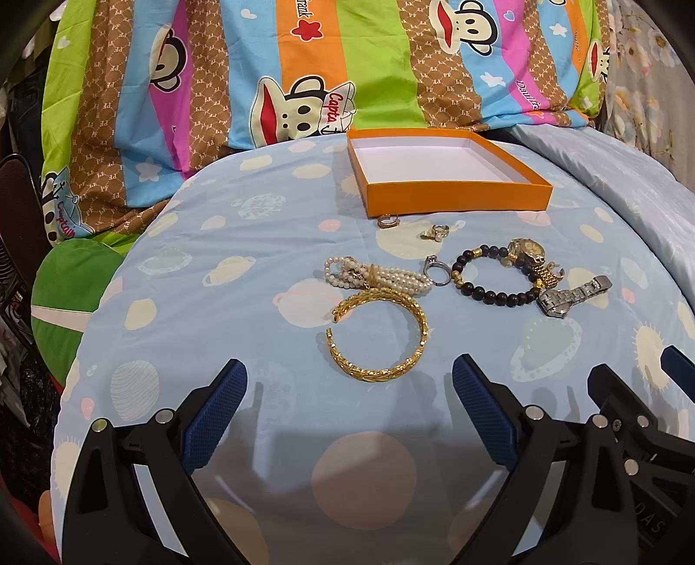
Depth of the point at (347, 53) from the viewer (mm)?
It's roughly 399 mm from the lens.
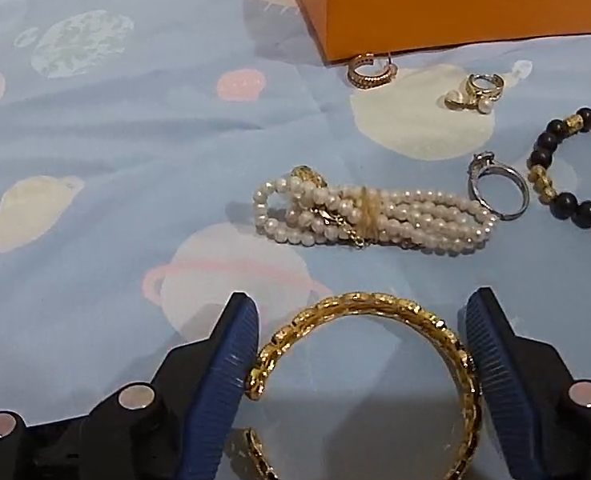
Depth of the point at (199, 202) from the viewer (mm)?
It's roughly 151 mm from the lens.
